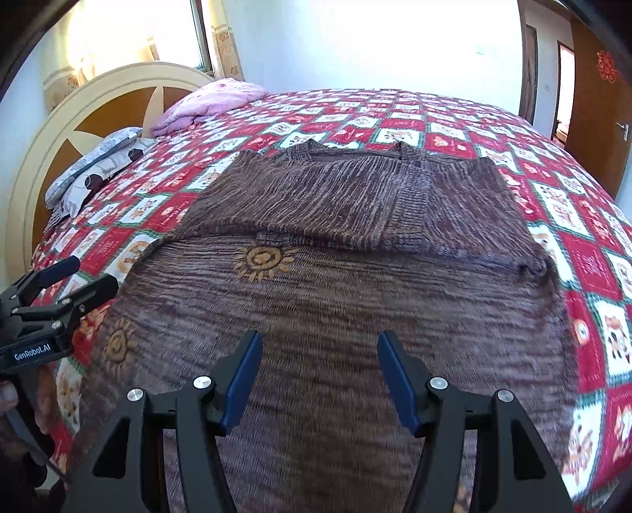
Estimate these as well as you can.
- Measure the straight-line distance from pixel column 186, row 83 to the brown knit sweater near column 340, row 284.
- 1724 millimetres.
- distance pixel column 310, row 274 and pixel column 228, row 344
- 74 millimetres.
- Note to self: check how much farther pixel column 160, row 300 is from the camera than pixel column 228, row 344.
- 34 millimetres.
